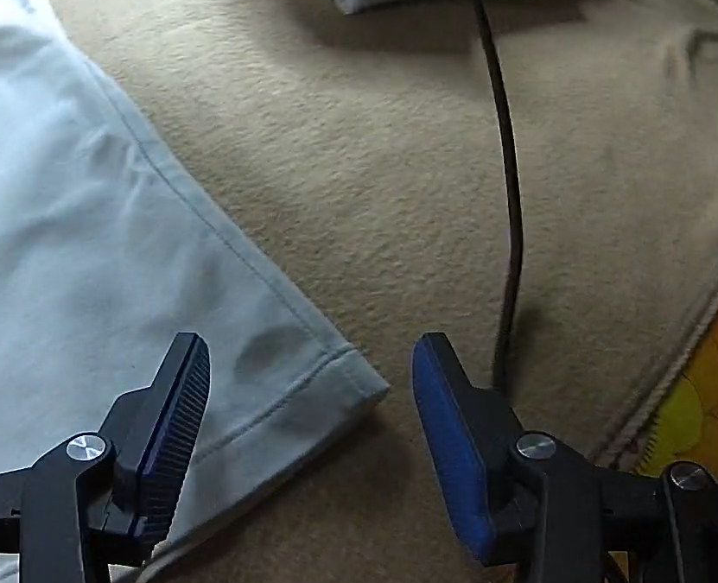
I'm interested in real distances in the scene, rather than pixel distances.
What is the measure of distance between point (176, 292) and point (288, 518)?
7.0 centimetres

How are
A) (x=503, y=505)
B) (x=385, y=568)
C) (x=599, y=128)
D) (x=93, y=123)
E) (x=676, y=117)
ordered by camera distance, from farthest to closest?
(x=676, y=117), (x=599, y=128), (x=93, y=123), (x=385, y=568), (x=503, y=505)

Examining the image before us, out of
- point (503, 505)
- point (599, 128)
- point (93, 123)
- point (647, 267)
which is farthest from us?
point (599, 128)

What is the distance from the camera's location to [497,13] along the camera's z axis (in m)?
0.281

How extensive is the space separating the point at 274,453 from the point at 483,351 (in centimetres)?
7.0

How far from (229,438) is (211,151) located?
0.106 meters

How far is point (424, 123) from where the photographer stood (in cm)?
21.0

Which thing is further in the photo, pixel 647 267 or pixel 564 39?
pixel 564 39

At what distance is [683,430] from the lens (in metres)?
0.156

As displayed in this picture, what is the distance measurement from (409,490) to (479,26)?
0.245m

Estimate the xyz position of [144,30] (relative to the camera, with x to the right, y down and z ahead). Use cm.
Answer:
(-10.2, -12.2, 21.5)

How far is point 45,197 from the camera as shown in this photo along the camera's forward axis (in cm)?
15.2

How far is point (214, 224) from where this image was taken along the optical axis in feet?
0.502

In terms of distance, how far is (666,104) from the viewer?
0.268 metres

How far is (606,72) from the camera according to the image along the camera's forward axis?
271 millimetres

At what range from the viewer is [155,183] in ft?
0.516

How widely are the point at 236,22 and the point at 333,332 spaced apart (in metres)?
0.175

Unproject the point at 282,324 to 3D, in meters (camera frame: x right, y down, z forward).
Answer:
(-0.020, 0.009, 0.141)

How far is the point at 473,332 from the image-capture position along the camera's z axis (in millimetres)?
161

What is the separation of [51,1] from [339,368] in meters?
0.251

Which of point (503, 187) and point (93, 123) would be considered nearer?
point (93, 123)

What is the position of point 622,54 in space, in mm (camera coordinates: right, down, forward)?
(177, -146, 291)
